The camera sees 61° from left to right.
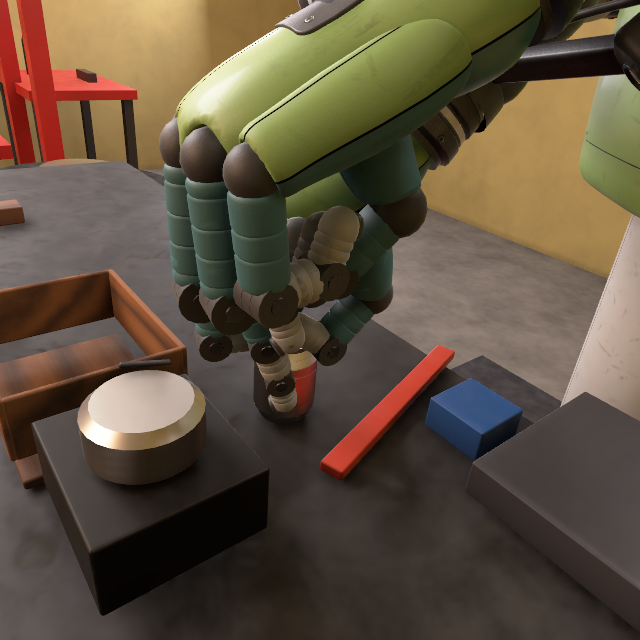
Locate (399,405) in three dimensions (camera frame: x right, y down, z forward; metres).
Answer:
(0.069, 0.075, 0.471)

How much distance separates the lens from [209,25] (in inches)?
161.00

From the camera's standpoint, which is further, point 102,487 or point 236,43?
point 236,43

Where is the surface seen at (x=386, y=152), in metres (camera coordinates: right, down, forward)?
(0.023, -0.057, 0.185)

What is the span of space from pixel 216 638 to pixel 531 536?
0.692 feet

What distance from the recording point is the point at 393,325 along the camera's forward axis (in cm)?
238.6

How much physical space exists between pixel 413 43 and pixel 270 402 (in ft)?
0.614

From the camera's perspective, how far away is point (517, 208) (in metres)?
3.396

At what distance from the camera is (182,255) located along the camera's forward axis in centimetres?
17.2

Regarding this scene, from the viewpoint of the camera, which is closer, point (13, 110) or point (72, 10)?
point (13, 110)

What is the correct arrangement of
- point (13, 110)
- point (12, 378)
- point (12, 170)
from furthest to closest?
point (13, 110) → point (12, 170) → point (12, 378)

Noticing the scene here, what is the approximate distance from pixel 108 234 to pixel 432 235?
289.3 centimetres

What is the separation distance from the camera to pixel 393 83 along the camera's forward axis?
130 millimetres

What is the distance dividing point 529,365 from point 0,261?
197.3cm

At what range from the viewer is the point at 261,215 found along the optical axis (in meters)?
0.134

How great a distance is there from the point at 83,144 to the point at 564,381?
355.6 centimetres

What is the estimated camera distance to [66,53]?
360.4cm

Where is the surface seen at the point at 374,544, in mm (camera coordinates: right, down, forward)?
(36, 148, 356)

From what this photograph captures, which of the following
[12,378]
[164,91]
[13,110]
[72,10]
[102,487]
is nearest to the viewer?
[102,487]

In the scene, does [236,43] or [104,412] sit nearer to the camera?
[104,412]

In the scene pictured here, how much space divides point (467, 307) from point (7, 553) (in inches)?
96.46

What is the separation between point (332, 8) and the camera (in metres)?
0.142

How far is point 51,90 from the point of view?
2.411 metres
